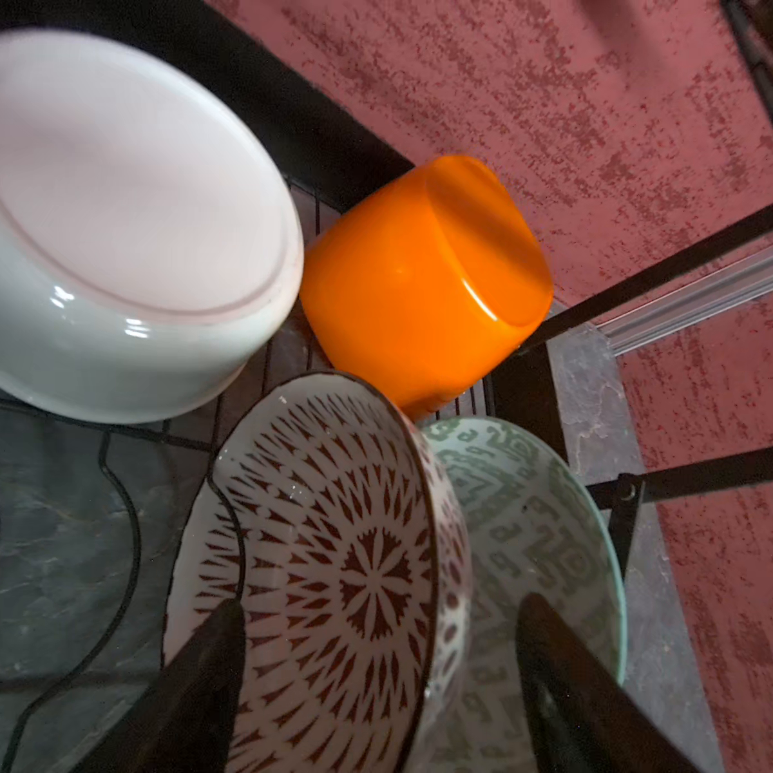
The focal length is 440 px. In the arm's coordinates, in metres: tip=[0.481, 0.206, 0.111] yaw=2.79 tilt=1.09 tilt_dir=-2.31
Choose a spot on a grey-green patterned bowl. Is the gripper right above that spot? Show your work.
Grey-green patterned bowl: pixel (540, 545)
Where the gripper would land: (371, 623)
Offset right in the picture ≈ 0.104 m
Offset up in the picture ≈ 0.027 m
Picture right, in the arm's axes = (cos(yaw), sin(yaw)) = (cos(2.79), sin(2.79)) = (-0.939, 0.344)
Picture up, in the arm's axes = (-sin(yaw), cos(yaw)) = (-0.344, -0.939)
Move = offset right · picture right + offset up · picture up = 0.104 · (-0.939, 0.344) + 0.027 · (-0.344, -0.939) = (-0.107, 0.010) m
Goal = tip + move = (0.481, 0.206) + (-0.107, 0.010) = (0.374, 0.216) m
Length of the move = √((-0.107)² + 0.010²) = 0.107 m
Lined up (within 0.02 m)? 0.107 ≥ 0.02, so no
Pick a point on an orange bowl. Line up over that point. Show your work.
Orange bowl: pixel (424, 294)
Where the gripper would land: (371, 623)
Offset right in the picture ≈ 0.042 m
Offset up in the picture ≈ 0.115 m
Picture right, in the arm's axes = (cos(yaw), sin(yaw)) = (cos(2.79), sin(2.79)) = (-0.939, 0.344)
Picture up, in the arm's axes = (-sin(yaw), cos(yaw)) = (-0.344, -0.939)
Move = offset right · picture right + offset up · picture up = 0.042 · (-0.939, 0.344) + 0.115 · (-0.344, -0.939) = (-0.079, -0.094) m
Goal = tip + move = (0.481, 0.206) + (-0.079, -0.094) = (0.402, 0.112) m
Length of the move = √((-0.079)² + (-0.094)²) = 0.123 m
Lined up before the move (within 0.02 m)? 0.123 ≥ 0.02, so no
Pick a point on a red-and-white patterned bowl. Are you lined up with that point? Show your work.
Red-and-white patterned bowl: pixel (330, 476)
Where the gripper would land: (371, 623)
Offset right in the picture ≈ 0.019 m (as if seen from straight overhead; perspective puts the point's pixel left of the landing spot)
Offset up in the picture ≈ 0.046 m
Picture right, in the arm's axes = (cos(yaw), sin(yaw)) = (cos(2.79), sin(2.79)) = (-0.939, 0.344)
Picture up, in the arm's axes = (-sin(yaw), cos(yaw)) = (-0.344, -0.939)
Move = offset right · picture right + offset up · picture up = 0.019 · (-0.939, 0.344) + 0.046 · (-0.344, -0.939) = (-0.034, -0.037) m
Goal = tip + move = (0.481, 0.206) + (-0.034, -0.037) = (0.447, 0.169) m
Length of the move = √((-0.034)² + (-0.037)²) = 0.050 m
Lined up (within 0.02 m)? 0.050 ≥ 0.02, so no
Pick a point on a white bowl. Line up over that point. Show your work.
White bowl: pixel (102, 205)
Where the gripper would land: (371, 623)
Offset right in the picture ≈ -0.072 m
Offset up in the picture ≈ 0.092 m
Picture right, in the arm's axes = (cos(yaw), sin(yaw)) = (cos(2.79), sin(2.79)) = (-0.939, 0.344)
Picture up, in the arm's axes = (-sin(yaw), cos(yaw)) = (-0.344, -0.939)
Move = offset right · picture right + offset up · picture up = -0.072 · (-0.939, 0.344) + 0.092 · (-0.344, -0.939) = (0.036, -0.111) m
Goal = tip + move = (0.481, 0.206) + (0.036, -0.111) = (0.517, 0.095) m
Length of the move = √(0.036² + (-0.111)²) = 0.117 m
Lined up before the move (within 0.02 m)? 0.117 ≥ 0.02, so no
